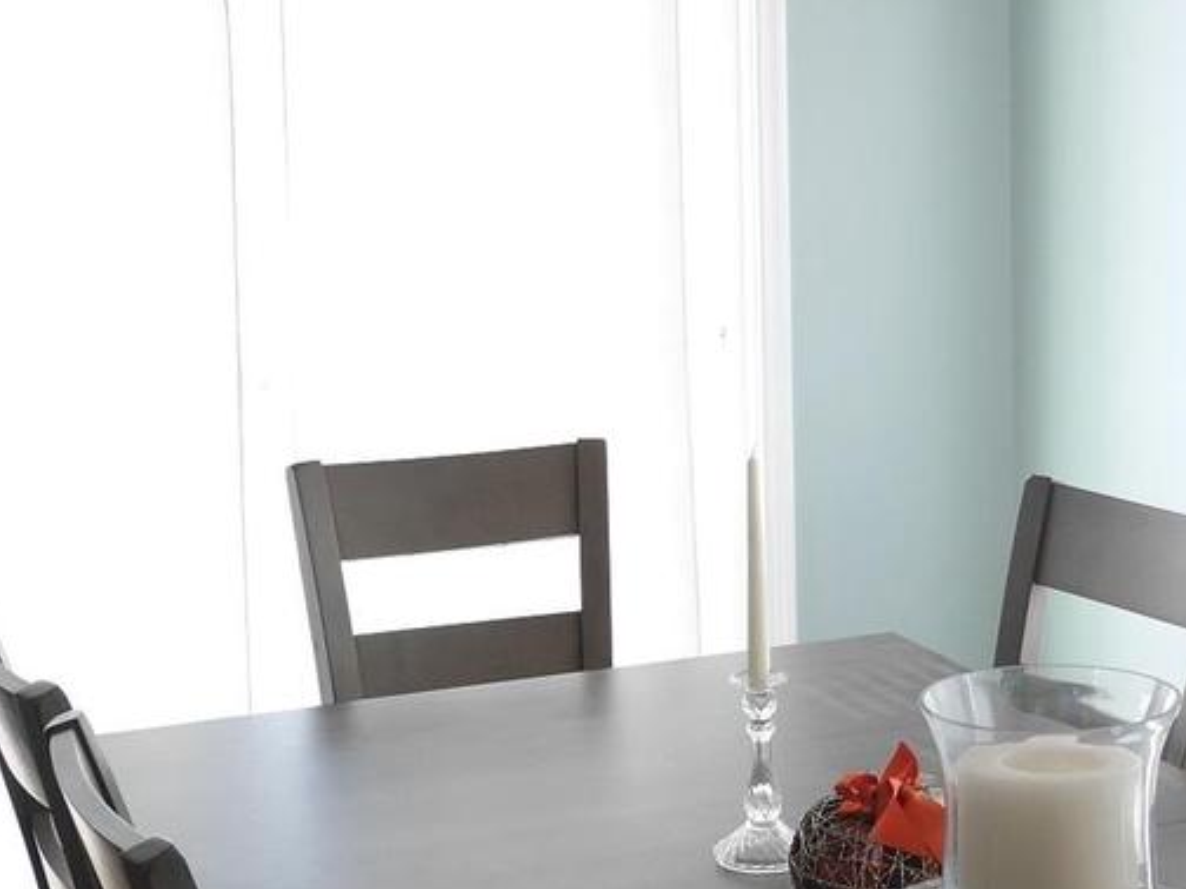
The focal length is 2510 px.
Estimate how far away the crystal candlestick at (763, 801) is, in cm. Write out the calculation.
Endpoints: (776, 675), (748, 879)
Real size ~ 21.5 cm
Size in the image = sqrt((776 - 748)**2 + (879 - 675)**2) = 206 px
Depth = focal length * real size / size in the image = 2510 * 21.5 / 206 = 262.0 cm
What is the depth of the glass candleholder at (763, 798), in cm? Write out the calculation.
Endpoints: (776, 674), (747, 879)
Real size ~ 21.5 cm
Size in the image = sqrt((776 - 747)**2 + (879 - 674)**2) = 207 px
Depth = focal length * real size / size in the image = 2510 * 21.5 / 207 = 260.7 cm
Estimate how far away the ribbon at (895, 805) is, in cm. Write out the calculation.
Endpoints: (876, 770), (935, 869)
Real size ~ 10.6 cm
Size in the image = sqrt((935 - 876)**2 + (869 - 770)**2) = 115 px
Depth = focal length * real size / size in the image = 2510 * 10.6 / 115 = 231.4 cm
